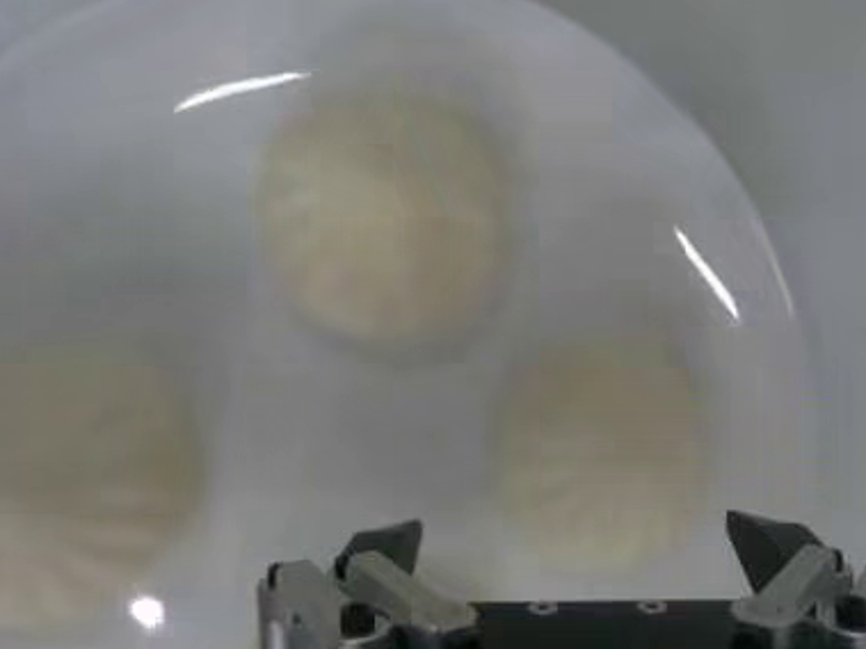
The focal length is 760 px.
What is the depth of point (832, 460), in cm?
32.1
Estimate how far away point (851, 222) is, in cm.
32.6
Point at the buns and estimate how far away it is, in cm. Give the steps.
Pixel: (597, 449)
Edges: (600, 337), (600, 570)
Span in the image = 570 - 337 = 233 px
True span: about 8.7 cm
Depth = focal length * true span / span in the image = 760 * 8.7 / 233 = 28.4 cm
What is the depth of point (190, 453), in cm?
24.0
